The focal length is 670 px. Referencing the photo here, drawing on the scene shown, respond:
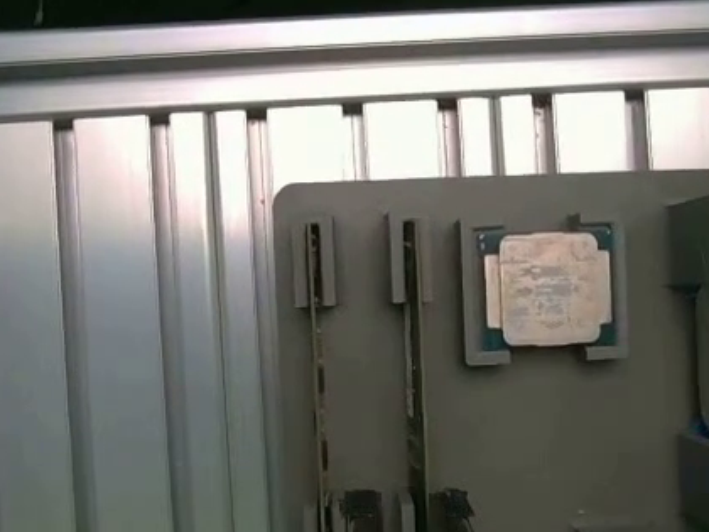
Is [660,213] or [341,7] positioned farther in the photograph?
[341,7]

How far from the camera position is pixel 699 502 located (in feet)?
0.831

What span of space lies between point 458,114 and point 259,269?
10.6 centimetres

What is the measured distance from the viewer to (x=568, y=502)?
266 mm

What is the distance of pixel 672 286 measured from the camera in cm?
26.9

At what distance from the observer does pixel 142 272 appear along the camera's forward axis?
0.275m

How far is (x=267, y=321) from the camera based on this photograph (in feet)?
0.902

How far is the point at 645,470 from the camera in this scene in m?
0.267

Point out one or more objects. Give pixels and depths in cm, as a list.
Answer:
- ram [416, 379]: 24.9 cm
- tray [530, 446]: 26.6 cm
- processor chip [547, 291]: 25.5 cm
- twin stick [323, 379]: 26.5 cm

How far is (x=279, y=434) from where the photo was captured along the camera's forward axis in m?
0.272

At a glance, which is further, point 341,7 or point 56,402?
point 341,7

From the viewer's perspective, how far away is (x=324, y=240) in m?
0.246

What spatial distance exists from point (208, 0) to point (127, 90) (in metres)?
0.932

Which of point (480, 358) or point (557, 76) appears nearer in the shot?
point (480, 358)

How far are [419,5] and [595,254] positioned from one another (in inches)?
37.95

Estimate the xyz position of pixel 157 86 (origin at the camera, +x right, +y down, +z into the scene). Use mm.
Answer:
(-82, -75, 279)

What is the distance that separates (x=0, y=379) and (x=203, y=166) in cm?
12.1

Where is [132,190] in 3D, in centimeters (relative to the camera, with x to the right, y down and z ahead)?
(-9.2, -3.1, 27.6)
